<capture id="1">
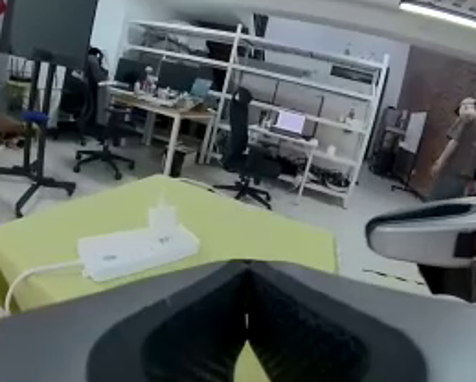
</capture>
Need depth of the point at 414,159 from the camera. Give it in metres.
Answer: 5.24
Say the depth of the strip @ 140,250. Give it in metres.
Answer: 0.48
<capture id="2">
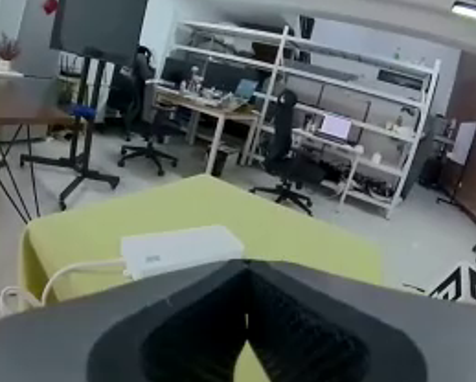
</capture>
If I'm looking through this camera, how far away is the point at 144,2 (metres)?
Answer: 1.23
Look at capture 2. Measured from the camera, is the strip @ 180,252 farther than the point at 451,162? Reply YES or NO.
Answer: NO.
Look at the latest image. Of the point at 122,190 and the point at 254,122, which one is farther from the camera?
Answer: point at 254,122
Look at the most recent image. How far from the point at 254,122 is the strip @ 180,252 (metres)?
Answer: 3.25
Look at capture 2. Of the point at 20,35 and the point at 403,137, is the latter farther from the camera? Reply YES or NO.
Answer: YES.
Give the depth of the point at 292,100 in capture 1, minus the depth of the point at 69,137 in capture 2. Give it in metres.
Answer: 1.91
